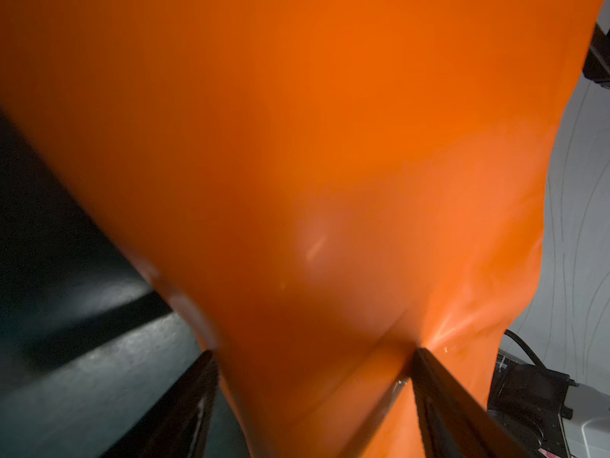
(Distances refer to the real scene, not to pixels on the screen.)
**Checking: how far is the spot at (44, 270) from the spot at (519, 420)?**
0.503 metres

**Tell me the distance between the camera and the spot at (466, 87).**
0.058 metres

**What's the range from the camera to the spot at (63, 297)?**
0.082 metres

